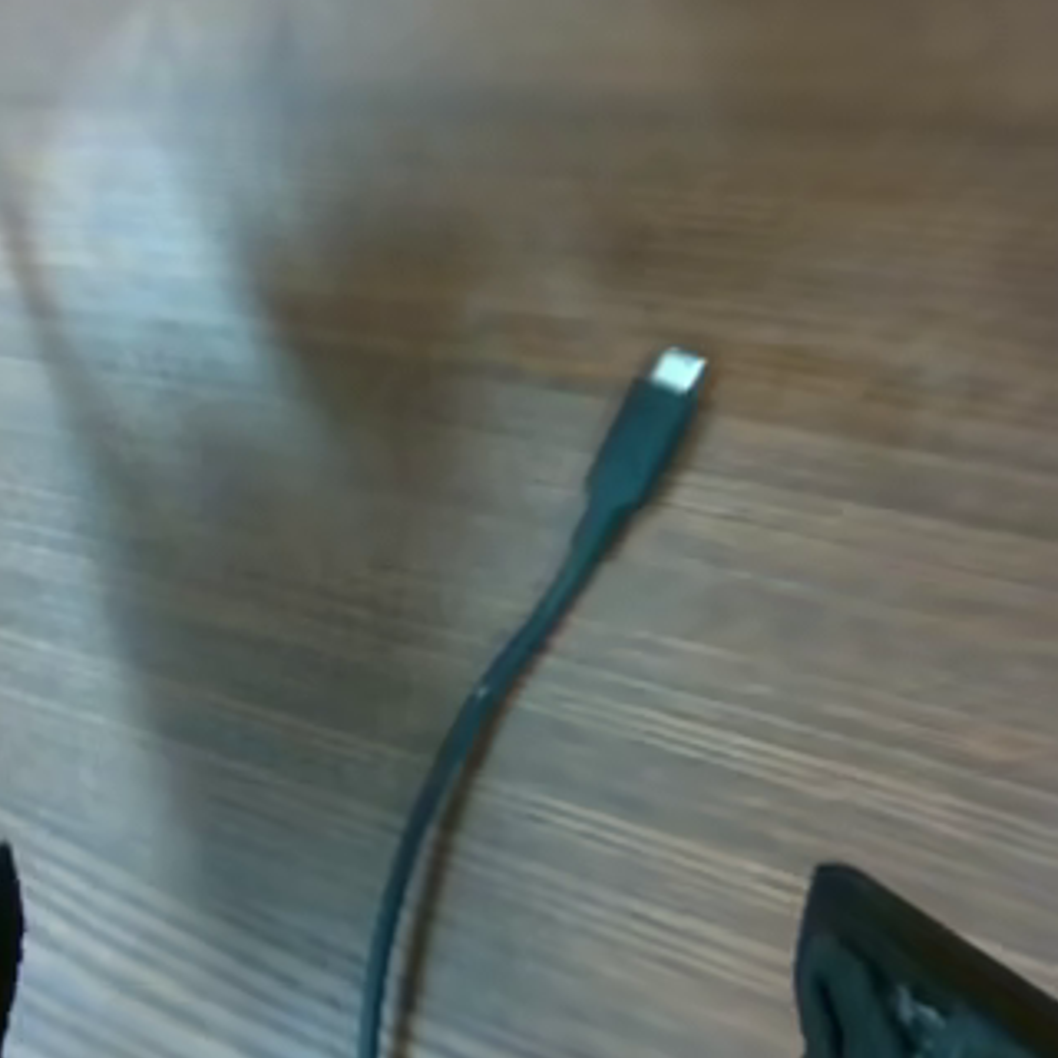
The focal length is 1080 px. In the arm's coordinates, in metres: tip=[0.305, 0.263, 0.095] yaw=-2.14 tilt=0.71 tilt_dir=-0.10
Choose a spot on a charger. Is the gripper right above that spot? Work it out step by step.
Charger: pixel (497, 672)
Spot straight below the gripper: (628, 822)
Gap right in the picture ≈ -0.024 m
Gap up in the picture ≈ 0.027 m
Picture right, in the arm's axes = (cos(yaw), sin(yaw)) = (cos(-2.14), sin(-2.14)) = (-0.539, -0.842)
Picture up, in the arm's axes = (-sin(yaw), cos(yaw)) = (0.842, -0.539)
Move = gap right · picture right + gap up · picture up = -0.024 · (-0.539, -0.842) + 0.027 · (0.842, -0.539) = (0.036, 0.006) m
Target = tip + move = (0.305, 0.263) + (0.036, 0.006) = (0.341, 0.269) m
Distance to move = √(0.036² + 0.006²) = 0.036 m
Lined up (within 0.02 m)? 0.036 ≥ 0.02, so no
